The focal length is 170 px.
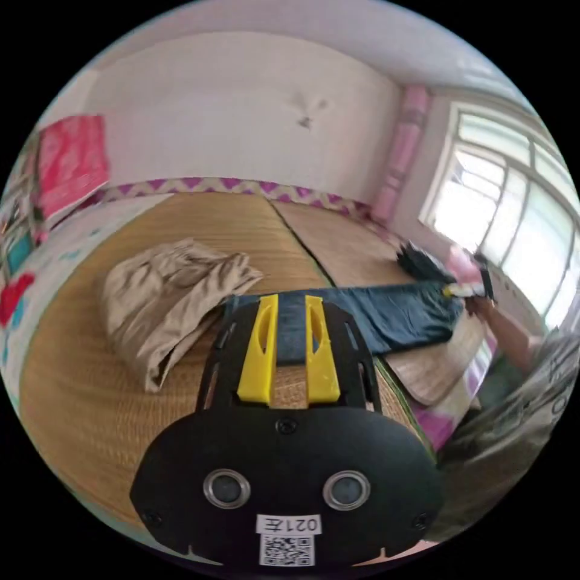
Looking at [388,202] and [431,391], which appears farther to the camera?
[388,202]

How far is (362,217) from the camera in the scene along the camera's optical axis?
7.868 feet

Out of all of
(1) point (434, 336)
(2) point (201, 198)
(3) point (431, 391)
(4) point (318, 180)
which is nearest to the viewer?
(3) point (431, 391)

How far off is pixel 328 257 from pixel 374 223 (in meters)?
1.899

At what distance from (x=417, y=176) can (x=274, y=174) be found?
1854 millimetres

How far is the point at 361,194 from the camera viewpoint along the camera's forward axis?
6.993 feet

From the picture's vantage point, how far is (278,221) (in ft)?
3.684

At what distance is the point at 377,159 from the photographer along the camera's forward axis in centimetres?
176.4

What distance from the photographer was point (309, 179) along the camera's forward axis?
1838 mm

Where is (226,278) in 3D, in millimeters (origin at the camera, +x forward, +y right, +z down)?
(463, -189, -50)

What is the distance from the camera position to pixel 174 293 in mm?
401

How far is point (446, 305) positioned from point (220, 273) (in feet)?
3.478

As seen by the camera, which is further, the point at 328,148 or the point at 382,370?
the point at 328,148

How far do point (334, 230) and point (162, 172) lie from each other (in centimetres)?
195.1

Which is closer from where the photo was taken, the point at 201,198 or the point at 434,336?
the point at 434,336

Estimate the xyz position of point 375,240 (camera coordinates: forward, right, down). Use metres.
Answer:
(1.374, 0.732, -0.489)

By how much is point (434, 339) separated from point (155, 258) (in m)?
1.086

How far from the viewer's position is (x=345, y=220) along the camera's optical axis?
1738mm

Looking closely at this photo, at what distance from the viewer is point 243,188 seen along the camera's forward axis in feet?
5.538

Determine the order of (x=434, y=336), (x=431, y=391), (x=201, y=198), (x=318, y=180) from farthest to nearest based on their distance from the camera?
(x=318, y=180) > (x=201, y=198) > (x=434, y=336) > (x=431, y=391)

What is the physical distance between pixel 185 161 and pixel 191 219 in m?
1.173

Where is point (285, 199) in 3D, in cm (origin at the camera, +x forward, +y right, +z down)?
(193.4, -9.8, -119.5)

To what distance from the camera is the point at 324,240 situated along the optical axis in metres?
1.014
